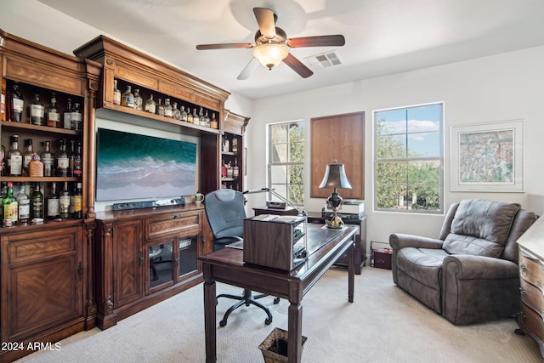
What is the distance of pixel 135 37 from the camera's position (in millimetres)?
2701

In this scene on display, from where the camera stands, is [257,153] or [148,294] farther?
[257,153]

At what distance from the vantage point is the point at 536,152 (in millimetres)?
2961

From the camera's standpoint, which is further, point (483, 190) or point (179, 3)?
point (483, 190)

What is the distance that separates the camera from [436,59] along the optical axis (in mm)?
3252

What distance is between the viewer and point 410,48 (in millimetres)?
2951

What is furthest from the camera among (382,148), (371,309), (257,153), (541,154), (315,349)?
(257,153)

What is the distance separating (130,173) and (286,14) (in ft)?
7.30

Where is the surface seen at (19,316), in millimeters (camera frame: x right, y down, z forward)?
(-1778, 950, 1843)

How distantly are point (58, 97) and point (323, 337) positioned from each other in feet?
9.85

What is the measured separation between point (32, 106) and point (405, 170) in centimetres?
419

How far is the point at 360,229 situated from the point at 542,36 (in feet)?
9.25

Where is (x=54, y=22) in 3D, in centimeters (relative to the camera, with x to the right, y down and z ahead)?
(-188, -138, 227)

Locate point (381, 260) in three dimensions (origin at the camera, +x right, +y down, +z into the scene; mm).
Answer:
(1505, 1089, 3611)

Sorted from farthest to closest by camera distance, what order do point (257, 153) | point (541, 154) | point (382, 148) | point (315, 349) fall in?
point (257, 153)
point (382, 148)
point (541, 154)
point (315, 349)

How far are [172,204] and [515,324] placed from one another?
3577 mm

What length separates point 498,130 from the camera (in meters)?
3.14

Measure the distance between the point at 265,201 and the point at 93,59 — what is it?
317cm

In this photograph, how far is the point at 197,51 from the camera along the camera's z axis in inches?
118

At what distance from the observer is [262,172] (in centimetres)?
482

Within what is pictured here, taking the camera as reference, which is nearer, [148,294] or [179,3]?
[179,3]

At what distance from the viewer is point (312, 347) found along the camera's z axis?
195 centimetres

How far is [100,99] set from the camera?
2.25 meters
